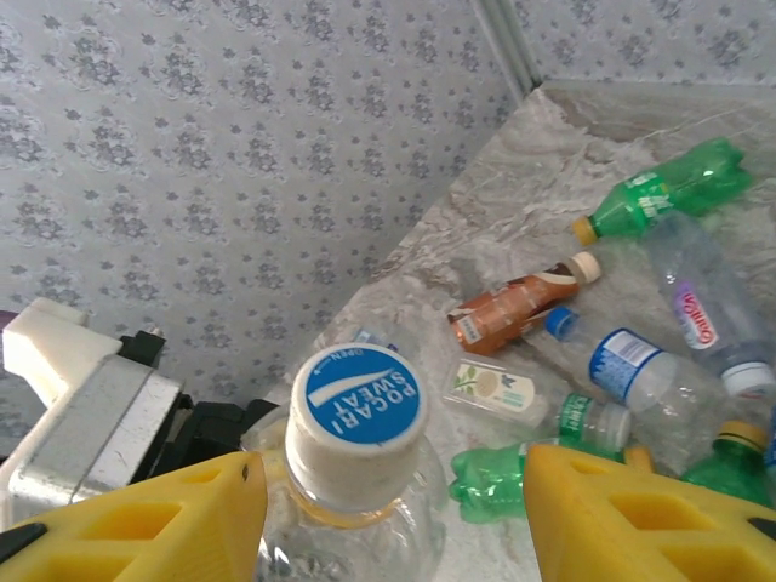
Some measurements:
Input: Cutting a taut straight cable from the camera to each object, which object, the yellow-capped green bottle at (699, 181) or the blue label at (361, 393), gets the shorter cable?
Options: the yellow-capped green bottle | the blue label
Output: the blue label
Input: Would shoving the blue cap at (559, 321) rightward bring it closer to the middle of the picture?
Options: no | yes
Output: no
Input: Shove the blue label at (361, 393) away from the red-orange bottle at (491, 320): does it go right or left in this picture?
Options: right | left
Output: left
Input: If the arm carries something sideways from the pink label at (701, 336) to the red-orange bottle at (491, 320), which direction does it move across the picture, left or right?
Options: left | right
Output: left
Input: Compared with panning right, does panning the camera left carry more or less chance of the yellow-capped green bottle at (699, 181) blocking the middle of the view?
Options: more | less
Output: less
